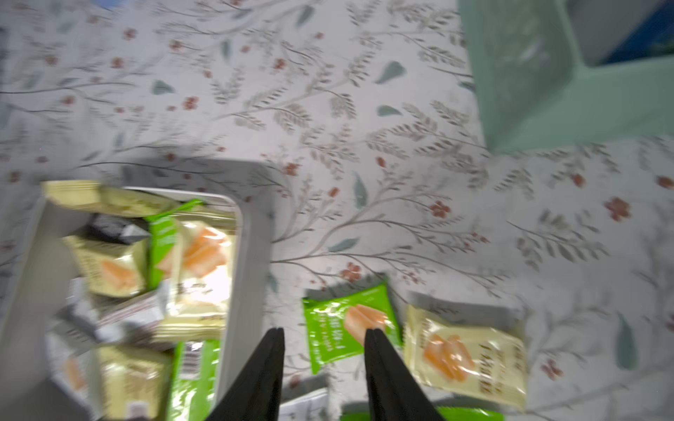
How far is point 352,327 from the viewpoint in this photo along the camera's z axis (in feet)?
0.607

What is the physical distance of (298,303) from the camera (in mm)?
208

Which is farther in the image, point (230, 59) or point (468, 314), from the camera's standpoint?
point (230, 59)

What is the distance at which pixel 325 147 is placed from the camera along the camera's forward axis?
0.235 meters

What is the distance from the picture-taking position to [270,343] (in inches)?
3.25

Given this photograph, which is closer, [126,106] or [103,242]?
[103,242]

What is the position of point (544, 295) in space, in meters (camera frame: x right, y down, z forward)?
(0.168, 0.065, 0.182)

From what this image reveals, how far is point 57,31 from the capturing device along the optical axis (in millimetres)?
333

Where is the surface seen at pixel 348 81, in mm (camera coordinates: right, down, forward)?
(23, -122, 246)

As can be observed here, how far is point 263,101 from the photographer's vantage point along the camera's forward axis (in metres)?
0.257

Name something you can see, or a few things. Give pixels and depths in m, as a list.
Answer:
- pale-yellow packet [467,353]: 0.169 m
- green packet [343,327]: 0.186 m

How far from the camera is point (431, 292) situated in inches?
7.65

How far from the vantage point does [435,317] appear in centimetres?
17.9

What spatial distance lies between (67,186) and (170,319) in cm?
11.9

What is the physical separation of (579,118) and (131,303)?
1.148 feet

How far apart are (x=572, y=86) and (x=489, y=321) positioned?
0.156 m

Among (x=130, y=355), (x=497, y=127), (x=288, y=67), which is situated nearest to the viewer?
(x=130, y=355)

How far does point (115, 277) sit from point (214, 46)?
255 millimetres
